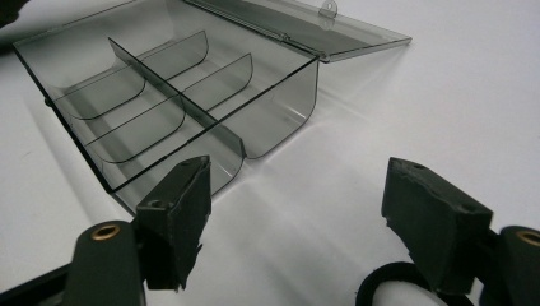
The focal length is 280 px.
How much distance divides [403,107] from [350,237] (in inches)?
3.99

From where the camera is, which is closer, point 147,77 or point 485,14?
point 147,77

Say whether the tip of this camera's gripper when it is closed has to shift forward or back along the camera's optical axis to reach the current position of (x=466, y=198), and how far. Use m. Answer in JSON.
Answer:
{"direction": "back", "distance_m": 0.046}

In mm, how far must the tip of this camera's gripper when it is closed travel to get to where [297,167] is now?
47

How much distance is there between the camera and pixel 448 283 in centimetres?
6.6

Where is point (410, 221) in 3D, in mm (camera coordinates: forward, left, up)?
(79, -40, -20)

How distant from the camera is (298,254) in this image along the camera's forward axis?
0.417 ft

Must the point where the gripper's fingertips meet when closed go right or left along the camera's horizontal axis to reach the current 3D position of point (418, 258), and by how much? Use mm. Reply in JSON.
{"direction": "right", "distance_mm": 32}

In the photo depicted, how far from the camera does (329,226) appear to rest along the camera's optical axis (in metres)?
0.134

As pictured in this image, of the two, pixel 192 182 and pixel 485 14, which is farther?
pixel 485 14

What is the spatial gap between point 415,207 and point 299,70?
0.093 meters

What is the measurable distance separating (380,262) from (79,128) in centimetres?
20.4

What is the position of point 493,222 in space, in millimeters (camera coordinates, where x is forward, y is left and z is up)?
(124, -101, -31)

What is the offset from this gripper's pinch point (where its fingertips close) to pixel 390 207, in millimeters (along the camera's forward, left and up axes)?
(-22, -31, -11)

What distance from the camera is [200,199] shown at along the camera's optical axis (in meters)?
0.081

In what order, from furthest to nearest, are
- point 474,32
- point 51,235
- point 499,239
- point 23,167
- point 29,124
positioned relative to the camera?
point 474,32 → point 29,124 → point 23,167 → point 51,235 → point 499,239

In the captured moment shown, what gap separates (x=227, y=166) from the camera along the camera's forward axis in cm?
14.8

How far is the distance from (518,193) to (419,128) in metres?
0.058

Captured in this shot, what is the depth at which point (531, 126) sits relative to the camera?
0.530 ft

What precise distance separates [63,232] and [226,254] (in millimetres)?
91

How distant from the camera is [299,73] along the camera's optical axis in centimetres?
14.6

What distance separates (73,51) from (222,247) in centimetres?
20.4

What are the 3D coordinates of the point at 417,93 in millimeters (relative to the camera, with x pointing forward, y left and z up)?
(191, -102, 41)

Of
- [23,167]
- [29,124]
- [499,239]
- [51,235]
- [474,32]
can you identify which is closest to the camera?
[499,239]

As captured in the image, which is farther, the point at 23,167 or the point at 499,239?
the point at 23,167

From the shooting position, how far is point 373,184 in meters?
0.147

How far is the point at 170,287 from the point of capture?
0.064 metres
